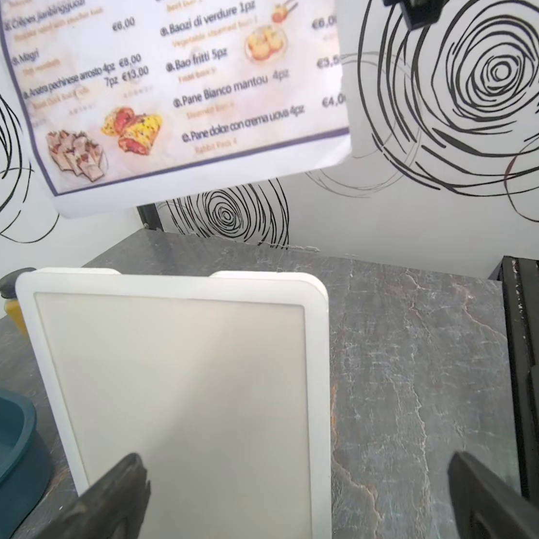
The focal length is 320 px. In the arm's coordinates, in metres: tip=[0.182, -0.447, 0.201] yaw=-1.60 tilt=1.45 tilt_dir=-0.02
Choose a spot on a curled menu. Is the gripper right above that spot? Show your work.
Curled menu: at (178, 86)
Where the gripper would land: below the picture
Gap right in the picture ≈ -0.037 m
Gap up in the picture ≈ 0.085 m
Picture right, in the arm's axes = (cos(yaw), sin(yaw)) = (cos(-1.60), sin(-1.60)) = (-0.029, -1.000)
Picture up, in the arm's axes = (-sin(yaw), cos(yaw)) = (1.000, -0.029)
Move = gap right · picture right + gap up · picture up = -0.037 · (-0.029, -1.000) + 0.085 · (1.000, -0.029) = (0.086, 0.035) m
New position = tip + move = (0.182, -0.447) + (0.086, 0.035) = (0.268, -0.412) m
Distance to move = √(0.086² + 0.035²) = 0.093 m
Lined up (within 0.02 m)? 0.093 ≥ 0.02, so no
